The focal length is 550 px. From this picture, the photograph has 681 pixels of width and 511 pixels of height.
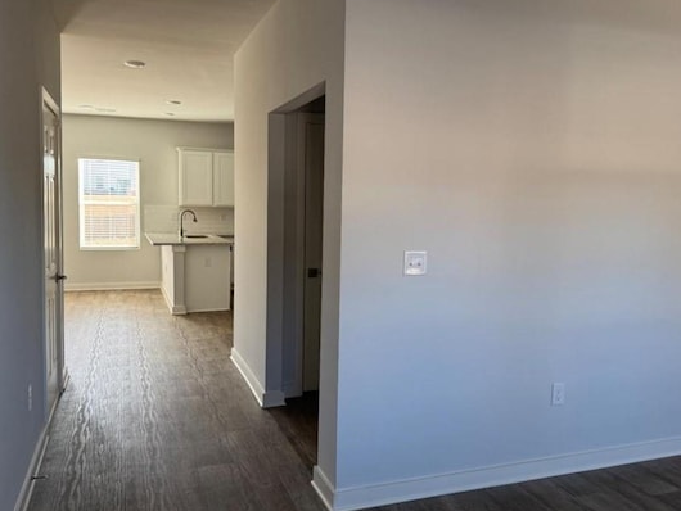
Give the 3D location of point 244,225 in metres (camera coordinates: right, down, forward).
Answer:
(-0.77, -0.24, 4.34)

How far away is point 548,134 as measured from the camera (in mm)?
2793

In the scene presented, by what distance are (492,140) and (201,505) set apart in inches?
88.5

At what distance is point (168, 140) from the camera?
8689 millimetres

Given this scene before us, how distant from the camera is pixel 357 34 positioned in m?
2.40

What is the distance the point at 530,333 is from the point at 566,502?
0.83 metres

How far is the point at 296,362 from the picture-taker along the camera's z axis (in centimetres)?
399

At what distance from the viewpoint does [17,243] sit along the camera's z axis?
249 cm

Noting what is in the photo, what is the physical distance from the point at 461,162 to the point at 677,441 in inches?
85.4

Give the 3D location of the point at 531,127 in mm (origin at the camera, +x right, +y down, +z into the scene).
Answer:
(952, -640, 2754)

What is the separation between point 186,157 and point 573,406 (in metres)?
7.10

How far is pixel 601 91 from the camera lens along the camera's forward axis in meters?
2.89

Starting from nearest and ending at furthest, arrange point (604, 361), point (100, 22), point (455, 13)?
point (455, 13), point (604, 361), point (100, 22)

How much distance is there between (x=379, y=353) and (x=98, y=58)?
381cm

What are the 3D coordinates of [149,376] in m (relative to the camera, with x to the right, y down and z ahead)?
(-1.54, 0.98, 4.36)

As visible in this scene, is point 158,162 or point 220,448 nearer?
point 220,448

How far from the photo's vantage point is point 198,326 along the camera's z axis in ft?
20.0

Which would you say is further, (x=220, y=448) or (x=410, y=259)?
(x=220, y=448)

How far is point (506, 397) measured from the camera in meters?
2.85

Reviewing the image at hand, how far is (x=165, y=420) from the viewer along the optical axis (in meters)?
3.53

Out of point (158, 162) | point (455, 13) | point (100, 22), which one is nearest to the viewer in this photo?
point (455, 13)

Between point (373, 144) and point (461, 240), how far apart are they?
25.8 inches
